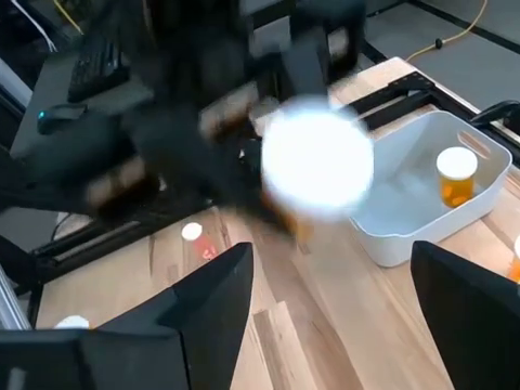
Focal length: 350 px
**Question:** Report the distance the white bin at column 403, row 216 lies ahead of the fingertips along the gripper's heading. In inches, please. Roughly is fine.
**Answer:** About 13 in, forward only.

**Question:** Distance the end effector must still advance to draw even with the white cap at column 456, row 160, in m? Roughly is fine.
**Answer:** 0.32 m.

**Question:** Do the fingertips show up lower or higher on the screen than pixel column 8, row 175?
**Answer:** In the frame, the fingertips appear lower than pixel column 8, row 175.

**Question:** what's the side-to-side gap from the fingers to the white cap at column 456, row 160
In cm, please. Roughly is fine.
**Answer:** 18 cm to the right to line up with the white cap at column 456, row 160.

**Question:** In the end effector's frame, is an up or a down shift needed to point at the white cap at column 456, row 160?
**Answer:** To aim directly at the white cap at column 456, row 160, the end effector must shift, in its own frame, down.

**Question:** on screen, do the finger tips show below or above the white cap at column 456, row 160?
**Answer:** In the 2D image, the finger tips are below the white cap at column 456, row 160.

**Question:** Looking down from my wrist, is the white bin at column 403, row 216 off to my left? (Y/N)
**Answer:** N

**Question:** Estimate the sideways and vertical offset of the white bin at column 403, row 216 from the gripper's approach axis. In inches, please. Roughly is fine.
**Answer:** In gripper coordinates, pointing the fingers straight at the white bin at column 403, row 216 calls for a shift of 5 in to the right and 5 in down.

